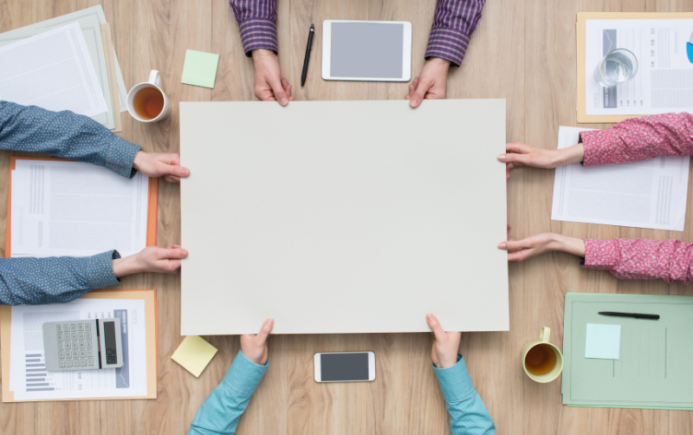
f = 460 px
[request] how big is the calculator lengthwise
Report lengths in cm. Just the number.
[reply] 17.2
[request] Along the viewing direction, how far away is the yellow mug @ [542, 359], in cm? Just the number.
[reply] 100.3
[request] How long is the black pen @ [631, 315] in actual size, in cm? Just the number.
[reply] 13.1
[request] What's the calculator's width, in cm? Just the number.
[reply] 10.7
